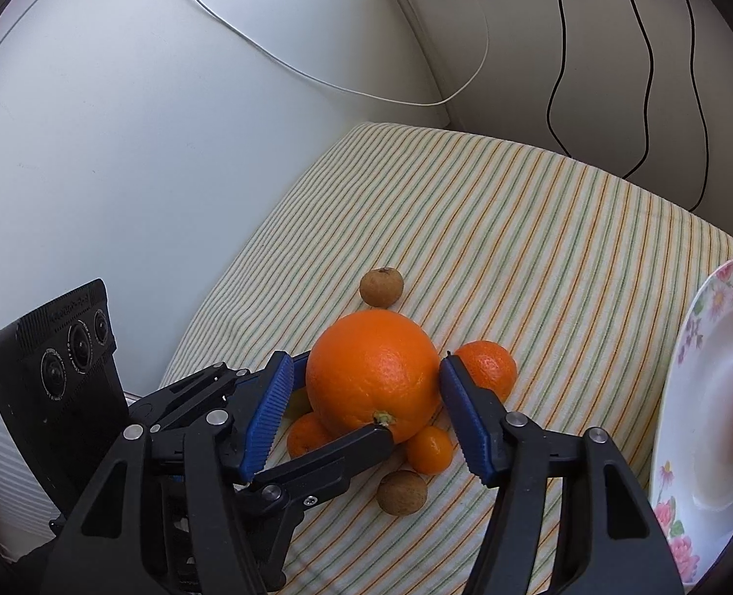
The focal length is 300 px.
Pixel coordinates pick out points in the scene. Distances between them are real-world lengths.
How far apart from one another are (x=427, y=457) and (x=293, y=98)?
329mm

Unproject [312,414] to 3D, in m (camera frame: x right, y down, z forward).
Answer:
(-0.029, 0.063, 0.152)

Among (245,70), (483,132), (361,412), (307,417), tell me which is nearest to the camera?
(361,412)

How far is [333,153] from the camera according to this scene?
296 millimetres

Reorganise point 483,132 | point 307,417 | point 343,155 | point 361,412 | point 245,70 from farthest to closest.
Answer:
1. point 483,132
2. point 343,155
3. point 245,70
4. point 307,417
5. point 361,412

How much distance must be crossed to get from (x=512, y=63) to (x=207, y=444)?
40.9 centimetres

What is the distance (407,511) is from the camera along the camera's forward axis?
0.114 m

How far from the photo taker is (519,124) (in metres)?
0.310

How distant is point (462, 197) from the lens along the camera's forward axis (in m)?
0.197

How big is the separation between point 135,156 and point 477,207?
11.15 inches

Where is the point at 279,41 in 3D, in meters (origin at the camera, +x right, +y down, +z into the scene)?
(-0.087, -0.255, 0.208)

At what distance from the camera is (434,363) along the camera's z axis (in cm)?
12.3

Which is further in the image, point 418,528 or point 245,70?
point 245,70

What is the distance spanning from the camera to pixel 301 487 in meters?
0.079

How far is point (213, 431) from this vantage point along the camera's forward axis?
67 millimetres

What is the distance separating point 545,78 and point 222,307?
16.80 inches

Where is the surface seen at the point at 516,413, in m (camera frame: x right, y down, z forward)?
(0.044, 0.035, 0.076)

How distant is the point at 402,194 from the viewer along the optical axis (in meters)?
0.225

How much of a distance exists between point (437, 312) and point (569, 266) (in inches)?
3.32

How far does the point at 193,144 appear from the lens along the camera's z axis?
216mm

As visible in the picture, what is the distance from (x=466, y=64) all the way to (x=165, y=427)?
18.34 inches

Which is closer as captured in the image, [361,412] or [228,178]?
[361,412]

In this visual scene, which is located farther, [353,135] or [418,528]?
[353,135]
